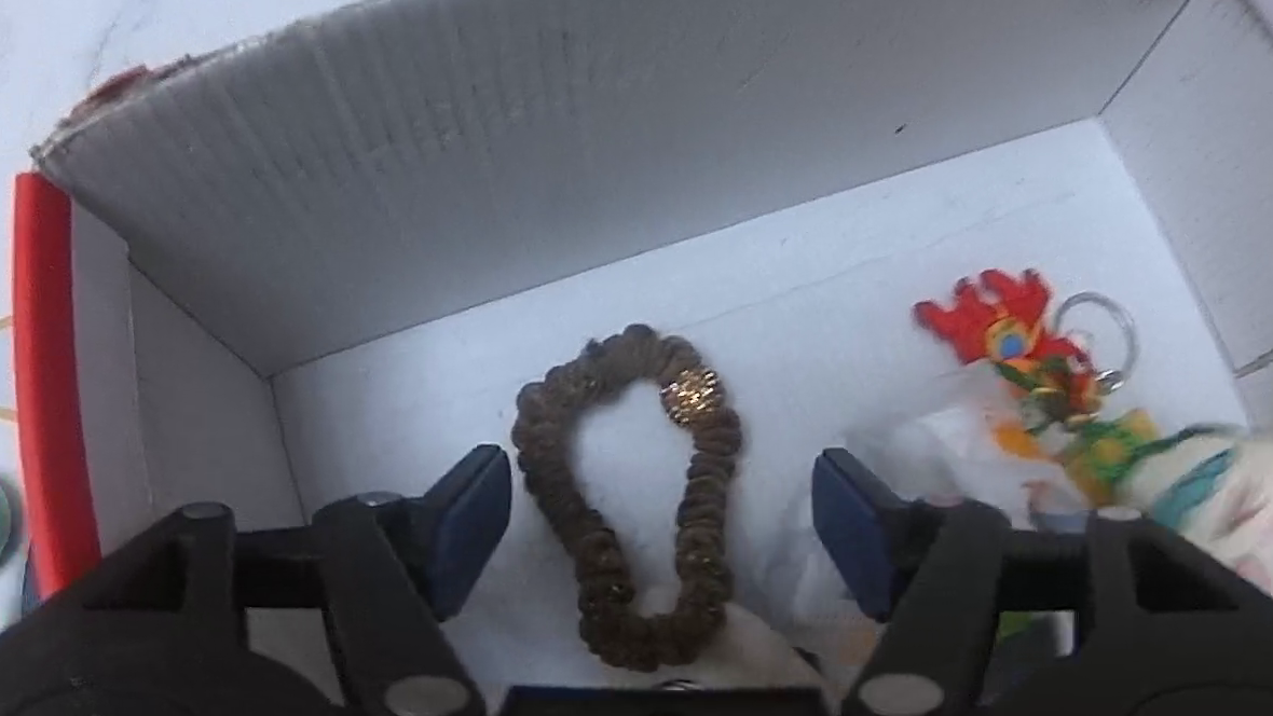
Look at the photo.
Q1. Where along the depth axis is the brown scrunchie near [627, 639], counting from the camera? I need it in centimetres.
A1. about 15 cm

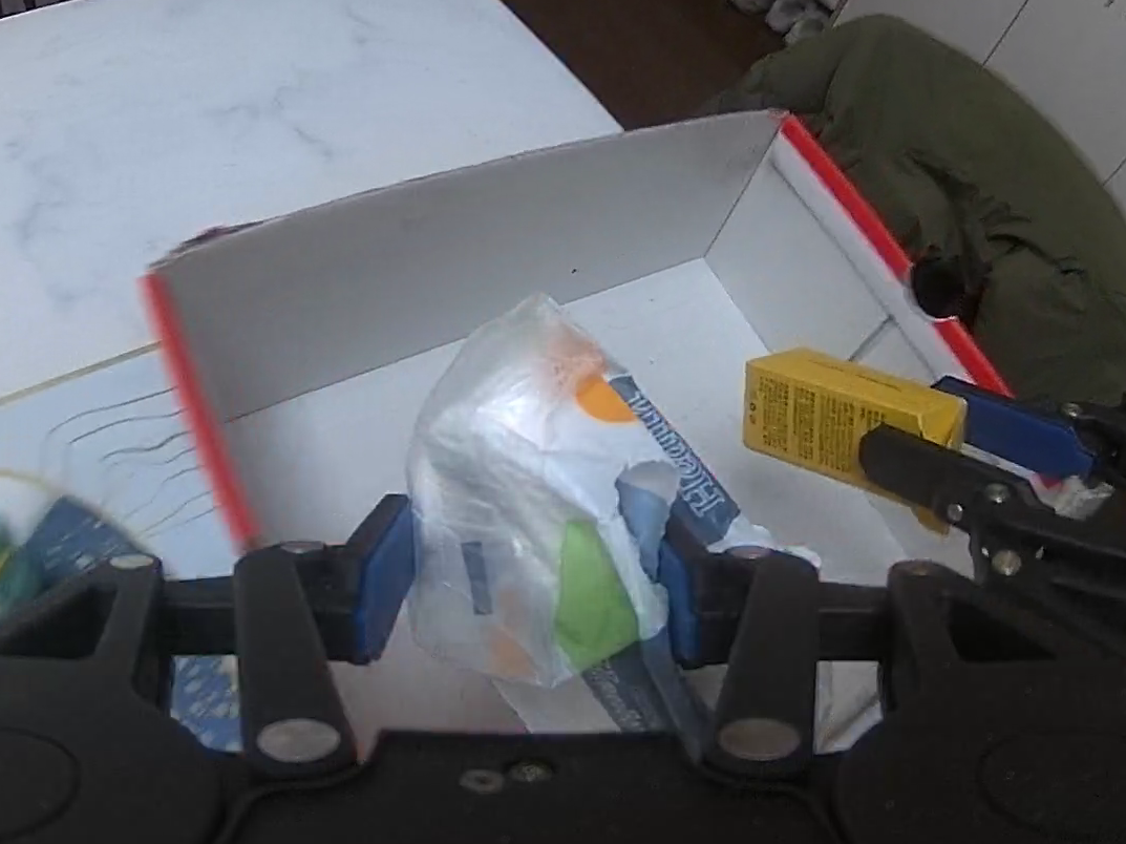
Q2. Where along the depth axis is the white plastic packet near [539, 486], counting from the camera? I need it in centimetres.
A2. about 13 cm

